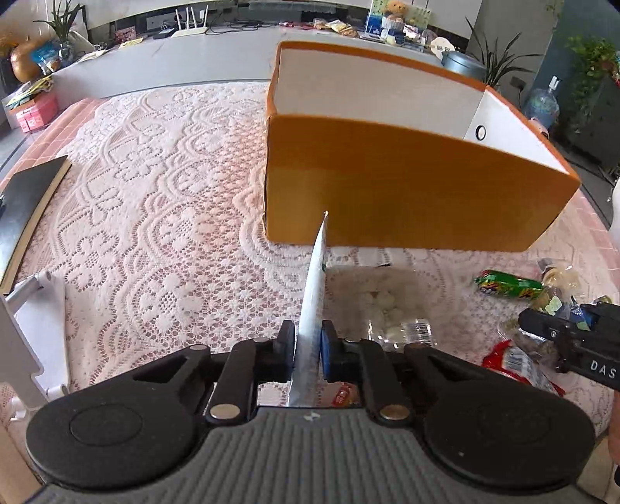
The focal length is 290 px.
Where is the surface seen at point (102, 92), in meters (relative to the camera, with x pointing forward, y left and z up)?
(1.189, 1.265, 1.011)

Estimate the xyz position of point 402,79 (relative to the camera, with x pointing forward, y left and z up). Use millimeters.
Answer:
(303, -116, 228)

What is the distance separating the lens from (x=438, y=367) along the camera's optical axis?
0.275 ft

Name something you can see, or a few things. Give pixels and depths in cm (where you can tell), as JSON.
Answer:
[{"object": "orange box", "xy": [407, 194], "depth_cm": 19.7}, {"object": "green packet", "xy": [508, 285], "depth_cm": 21.8}, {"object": "dark book", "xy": [27, 202]}, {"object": "red packet", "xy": [519, 361], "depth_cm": 16.0}, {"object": "lace tablecloth", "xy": [155, 217]}, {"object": "long white snack packet", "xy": [313, 306]}]

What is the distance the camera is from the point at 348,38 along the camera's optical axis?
3.975 ft

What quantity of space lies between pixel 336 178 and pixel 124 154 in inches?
11.28

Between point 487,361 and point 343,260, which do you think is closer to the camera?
point 487,361

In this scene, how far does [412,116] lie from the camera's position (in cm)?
35.0

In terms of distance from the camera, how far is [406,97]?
1.065 feet

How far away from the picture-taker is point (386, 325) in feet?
0.690

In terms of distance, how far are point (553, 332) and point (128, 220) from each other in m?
0.368

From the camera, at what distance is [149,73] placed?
1.197 meters

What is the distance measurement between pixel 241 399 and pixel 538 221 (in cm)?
30.5

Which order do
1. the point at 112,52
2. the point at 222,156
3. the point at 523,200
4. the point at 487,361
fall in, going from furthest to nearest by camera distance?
1. the point at 112,52
2. the point at 222,156
3. the point at 523,200
4. the point at 487,361

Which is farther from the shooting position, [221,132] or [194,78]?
[194,78]

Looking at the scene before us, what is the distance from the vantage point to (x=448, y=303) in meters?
0.228

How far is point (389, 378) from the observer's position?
0.075 m

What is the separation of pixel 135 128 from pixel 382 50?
4.912 feet
